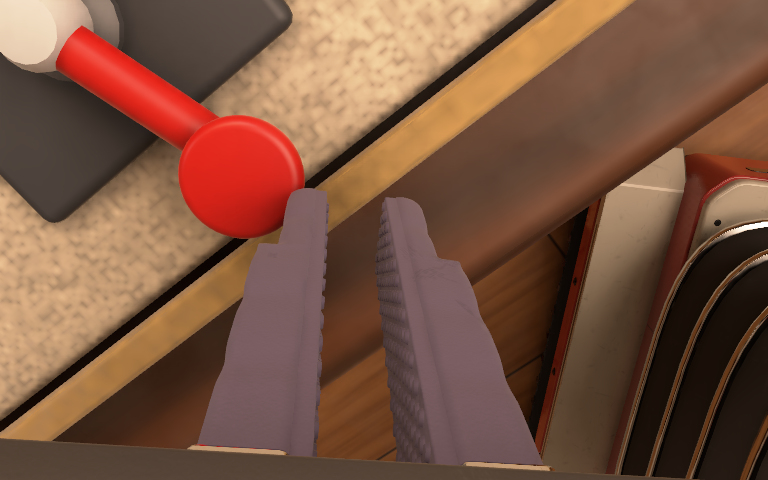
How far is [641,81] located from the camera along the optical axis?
9.59 inches

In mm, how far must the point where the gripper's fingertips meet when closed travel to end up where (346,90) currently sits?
57

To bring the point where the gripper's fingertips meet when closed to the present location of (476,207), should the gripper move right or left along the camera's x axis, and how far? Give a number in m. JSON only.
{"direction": "right", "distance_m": 0.045}

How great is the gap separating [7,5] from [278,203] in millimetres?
95

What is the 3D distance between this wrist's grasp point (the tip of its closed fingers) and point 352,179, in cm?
3.1

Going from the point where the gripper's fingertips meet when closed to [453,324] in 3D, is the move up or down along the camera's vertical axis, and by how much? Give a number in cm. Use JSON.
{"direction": "down", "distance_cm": 2.0}

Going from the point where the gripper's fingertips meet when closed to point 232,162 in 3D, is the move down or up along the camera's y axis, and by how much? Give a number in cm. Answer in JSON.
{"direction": "up", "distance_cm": 2.0}

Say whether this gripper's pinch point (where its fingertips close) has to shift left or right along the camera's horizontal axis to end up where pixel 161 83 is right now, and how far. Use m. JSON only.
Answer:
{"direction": "left", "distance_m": 0.058}

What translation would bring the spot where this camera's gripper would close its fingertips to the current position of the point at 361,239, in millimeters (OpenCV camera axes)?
(1, 3, 58)

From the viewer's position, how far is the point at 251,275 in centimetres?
14.3

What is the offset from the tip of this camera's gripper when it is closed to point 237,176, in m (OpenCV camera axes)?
(-0.034, -0.016, -0.007)

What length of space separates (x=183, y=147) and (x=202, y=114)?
1.2 cm

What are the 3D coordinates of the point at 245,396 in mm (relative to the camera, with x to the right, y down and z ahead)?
(-21, 24, 103)

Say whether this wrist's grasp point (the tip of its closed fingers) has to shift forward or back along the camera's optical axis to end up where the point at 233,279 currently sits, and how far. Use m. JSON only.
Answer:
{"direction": "forward", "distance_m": 0.039}

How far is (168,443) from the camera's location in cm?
30.1

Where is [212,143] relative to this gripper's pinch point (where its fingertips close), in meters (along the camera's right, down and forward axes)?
(-0.040, -0.025, -0.010)

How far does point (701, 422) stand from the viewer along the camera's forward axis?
753 millimetres

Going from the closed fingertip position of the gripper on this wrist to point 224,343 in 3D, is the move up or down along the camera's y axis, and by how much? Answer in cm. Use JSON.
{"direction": "down", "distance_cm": 4.6}

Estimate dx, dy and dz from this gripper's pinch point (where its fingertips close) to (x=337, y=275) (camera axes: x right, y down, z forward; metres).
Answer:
(-0.009, 0.017, 0.064)
